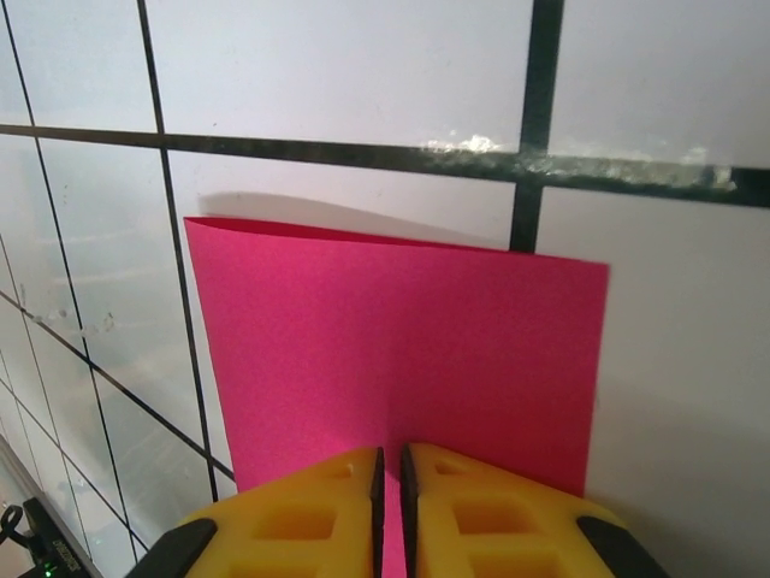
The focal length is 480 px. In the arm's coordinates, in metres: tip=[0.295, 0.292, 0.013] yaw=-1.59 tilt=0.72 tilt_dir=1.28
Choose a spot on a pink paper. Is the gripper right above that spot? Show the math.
Pink paper: at (351, 340)
Spot straight below the gripper: (404, 462)
Error right in the image ≈ -0.008 m
Error up in the image ≈ 0.025 m
Image right, in the arm's axes = (cos(yaw), sin(yaw)) = (cos(-1.59), sin(-1.59)) = (-0.019, -1.000)
Image up, in the arm's axes = (-sin(yaw), cos(yaw)) = (1.000, -0.019)
Move = error right × image right + error up × image up = -0.008 × (-0.019, -1.000) + 0.025 × (1.000, -0.019) = (0.025, 0.008) m
Target = tip + move = (0.295, 0.292) + (0.025, 0.008) = (0.320, 0.300) m
Length of the move = √(0.025² + 0.008²) = 0.026 m
Lined up (within 0.02 m)? 0.026 ≥ 0.02, so no
